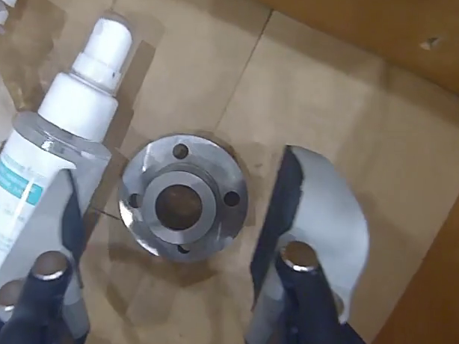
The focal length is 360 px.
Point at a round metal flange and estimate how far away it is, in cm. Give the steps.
Pixel: (185, 203)
Edge pixels: (119, 198), (247, 198)
Span in the image = 247 − 119 = 128 px
Physical span ≈ 5.4 cm
Distance from the camera = focal length × physical span ÷ span in the image = 360 × 5.4 ÷ 128 = 15.2 cm
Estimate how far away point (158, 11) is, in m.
0.146
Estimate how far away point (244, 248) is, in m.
0.162
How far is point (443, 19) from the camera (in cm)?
9.7
